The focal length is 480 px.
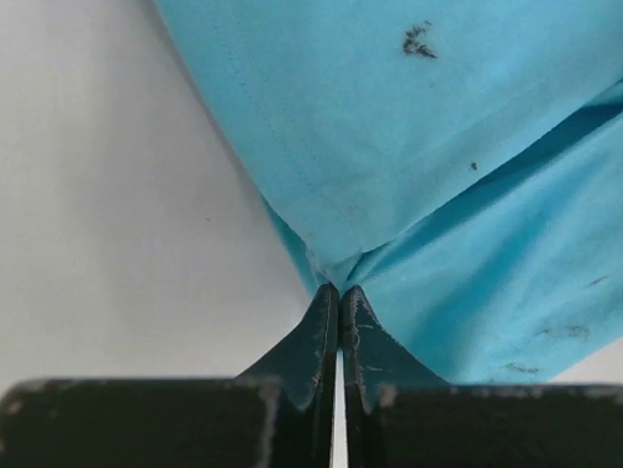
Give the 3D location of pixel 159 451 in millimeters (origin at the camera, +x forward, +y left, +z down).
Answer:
(31, 10, 14)

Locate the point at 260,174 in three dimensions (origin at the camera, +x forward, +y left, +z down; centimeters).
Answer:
(14.2, 1.5, -1.7)

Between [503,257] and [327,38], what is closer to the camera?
[327,38]

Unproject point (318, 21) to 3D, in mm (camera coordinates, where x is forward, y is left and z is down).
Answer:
(139, -2, -62)

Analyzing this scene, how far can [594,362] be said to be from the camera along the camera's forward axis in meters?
0.196

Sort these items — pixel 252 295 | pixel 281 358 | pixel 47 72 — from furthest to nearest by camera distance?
pixel 252 295 > pixel 47 72 > pixel 281 358

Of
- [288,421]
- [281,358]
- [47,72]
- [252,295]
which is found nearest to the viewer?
[288,421]

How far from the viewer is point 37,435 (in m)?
0.032

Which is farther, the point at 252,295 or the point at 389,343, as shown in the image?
the point at 252,295

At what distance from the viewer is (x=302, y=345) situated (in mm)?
96

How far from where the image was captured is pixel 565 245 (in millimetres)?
176

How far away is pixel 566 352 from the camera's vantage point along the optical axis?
7.36 inches

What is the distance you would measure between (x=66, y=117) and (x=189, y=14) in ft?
0.147

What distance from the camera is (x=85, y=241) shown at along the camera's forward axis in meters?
0.144

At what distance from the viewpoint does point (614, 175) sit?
0.172m

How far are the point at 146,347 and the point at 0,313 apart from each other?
41 mm

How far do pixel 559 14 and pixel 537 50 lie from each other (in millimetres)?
15

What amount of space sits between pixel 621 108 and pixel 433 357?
114 mm

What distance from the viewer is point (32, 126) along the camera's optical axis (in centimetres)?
13.6

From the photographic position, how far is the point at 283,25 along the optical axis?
0.138m

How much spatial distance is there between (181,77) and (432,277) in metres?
0.104

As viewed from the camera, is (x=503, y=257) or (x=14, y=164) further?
(x=503, y=257)

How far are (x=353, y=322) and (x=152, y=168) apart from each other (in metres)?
0.078
